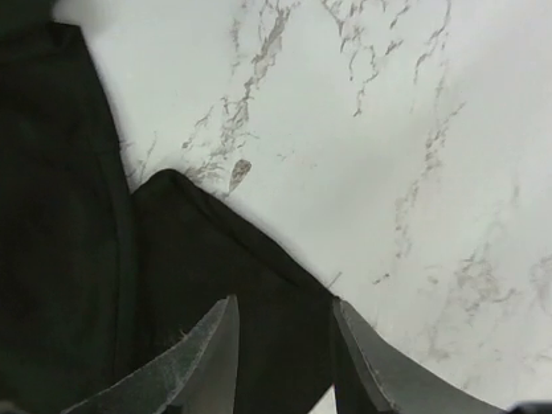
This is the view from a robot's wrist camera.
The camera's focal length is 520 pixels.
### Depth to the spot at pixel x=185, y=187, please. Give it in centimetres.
~22.7 centimetres

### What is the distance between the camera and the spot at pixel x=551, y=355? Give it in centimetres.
~30.4 centimetres

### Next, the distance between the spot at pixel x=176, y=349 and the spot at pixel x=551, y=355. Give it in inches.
~11.1 inches

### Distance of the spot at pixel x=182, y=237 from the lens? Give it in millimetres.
~231 millimetres

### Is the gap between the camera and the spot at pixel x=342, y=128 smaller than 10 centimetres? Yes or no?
no

